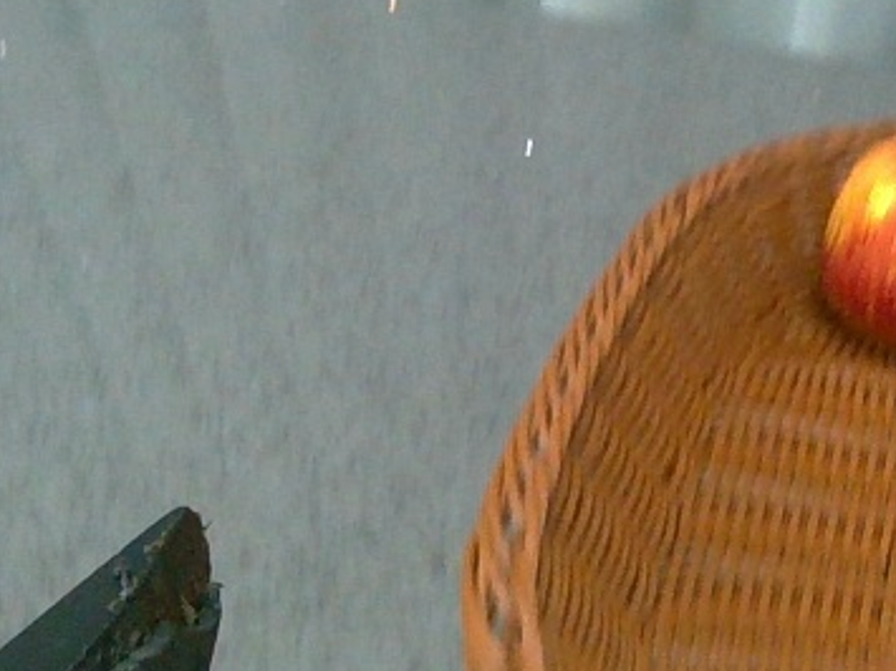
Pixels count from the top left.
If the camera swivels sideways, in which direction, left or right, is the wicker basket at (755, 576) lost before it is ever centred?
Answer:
left
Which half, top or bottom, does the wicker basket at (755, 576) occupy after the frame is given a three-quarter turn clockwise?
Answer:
top
